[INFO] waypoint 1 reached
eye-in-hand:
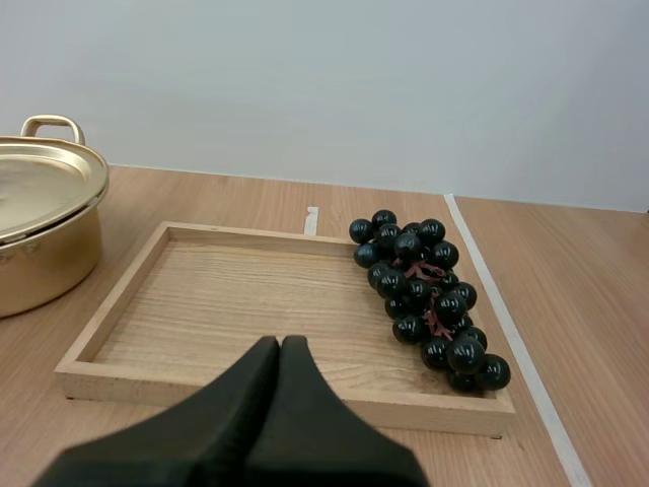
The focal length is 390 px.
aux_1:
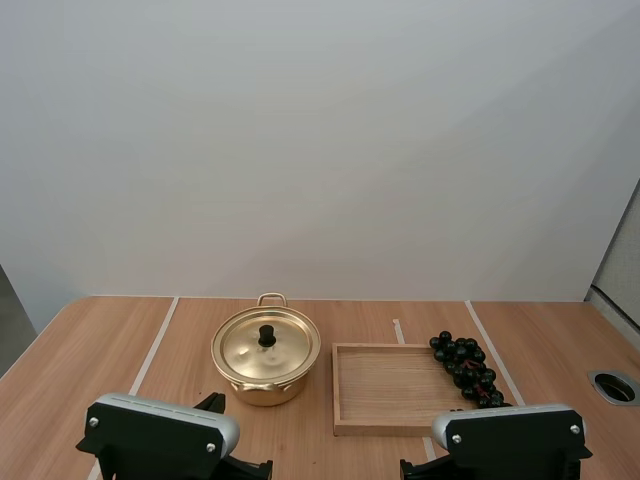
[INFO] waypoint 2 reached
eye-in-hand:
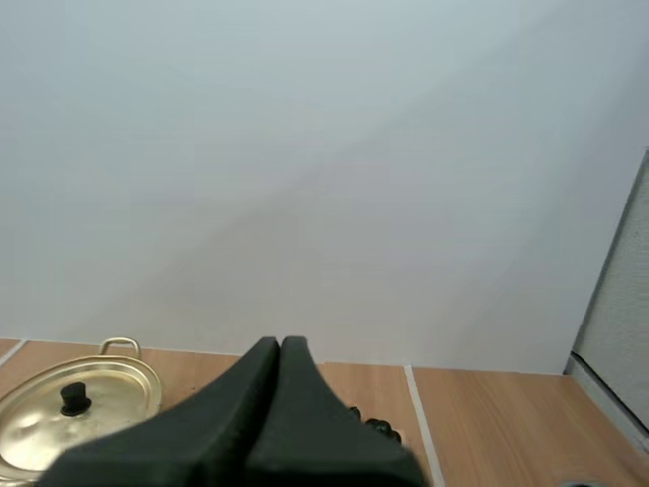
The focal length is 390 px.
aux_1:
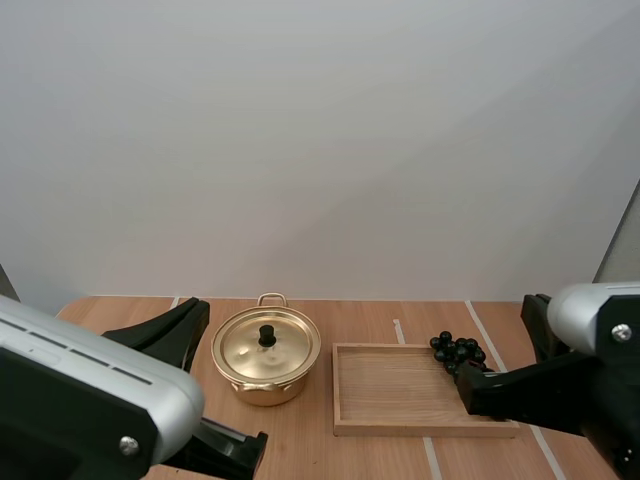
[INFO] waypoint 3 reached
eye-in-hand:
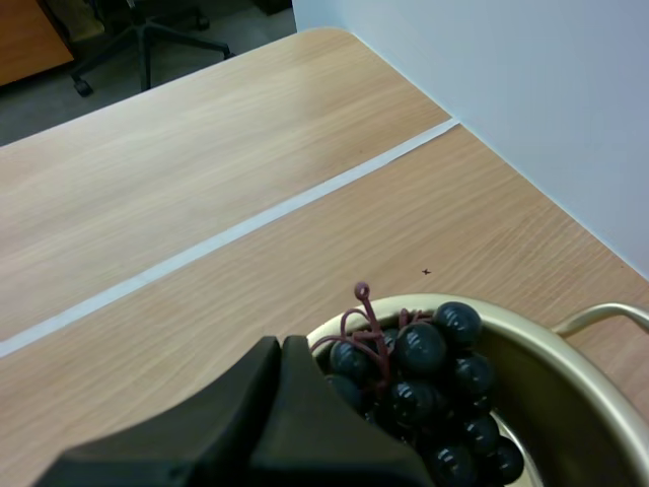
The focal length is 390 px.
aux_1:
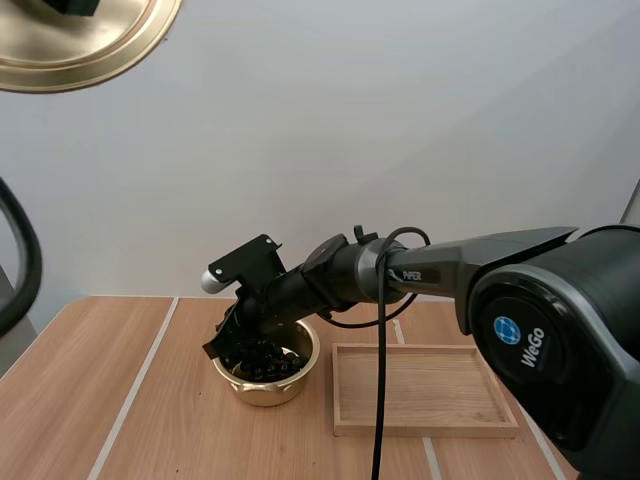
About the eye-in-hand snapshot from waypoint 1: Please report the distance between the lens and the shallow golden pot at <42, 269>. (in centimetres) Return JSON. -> {"result_cm": 26.2}
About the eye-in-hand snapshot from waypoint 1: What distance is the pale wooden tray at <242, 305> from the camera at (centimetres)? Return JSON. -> {"result_cm": 29.0}
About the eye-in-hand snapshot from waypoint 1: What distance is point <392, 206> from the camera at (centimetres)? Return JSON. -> {"result_cm": 45.0}
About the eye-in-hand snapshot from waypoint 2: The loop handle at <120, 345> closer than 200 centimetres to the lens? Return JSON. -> {"result": true}
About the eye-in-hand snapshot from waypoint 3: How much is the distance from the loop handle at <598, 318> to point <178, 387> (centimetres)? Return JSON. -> {"result_cm": 26.3}
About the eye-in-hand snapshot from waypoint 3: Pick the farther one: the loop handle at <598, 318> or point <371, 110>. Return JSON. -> {"result": "point <371, 110>"}
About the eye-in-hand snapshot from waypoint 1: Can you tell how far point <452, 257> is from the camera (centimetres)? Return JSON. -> {"result_cm": 27.7}
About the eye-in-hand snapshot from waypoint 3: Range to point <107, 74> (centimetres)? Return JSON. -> {"result_cm": 157.7}
